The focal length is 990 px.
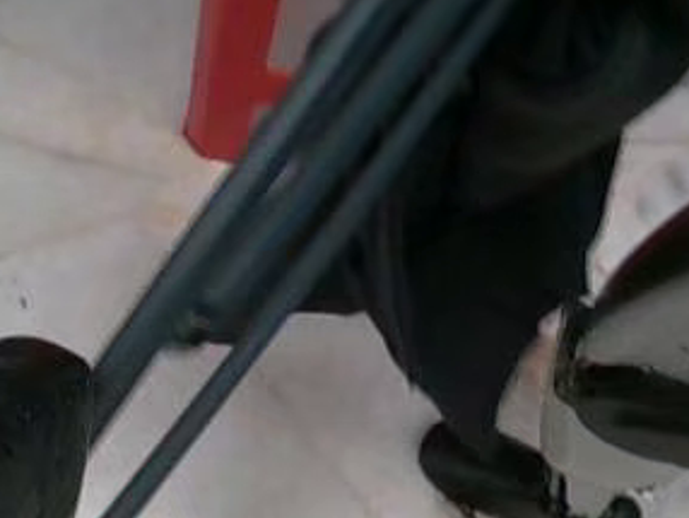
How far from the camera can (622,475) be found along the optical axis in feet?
1.753

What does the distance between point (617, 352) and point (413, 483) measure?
34.7cm

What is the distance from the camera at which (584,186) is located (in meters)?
0.289

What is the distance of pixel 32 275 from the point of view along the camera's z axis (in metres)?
0.808

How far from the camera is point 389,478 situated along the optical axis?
0.758m

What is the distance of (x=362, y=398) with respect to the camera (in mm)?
789

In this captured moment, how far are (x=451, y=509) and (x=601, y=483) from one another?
0.693 feet

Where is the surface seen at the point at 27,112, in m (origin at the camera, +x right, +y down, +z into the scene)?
(-0.283, -0.130, 0.875)

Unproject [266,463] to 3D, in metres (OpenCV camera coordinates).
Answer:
(-0.061, 0.163, 0.758)

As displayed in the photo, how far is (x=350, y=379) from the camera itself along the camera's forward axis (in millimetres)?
797

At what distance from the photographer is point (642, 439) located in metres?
0.467

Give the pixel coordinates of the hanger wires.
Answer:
[299,208]

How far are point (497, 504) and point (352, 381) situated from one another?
154mm

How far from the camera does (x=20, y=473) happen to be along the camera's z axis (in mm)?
75
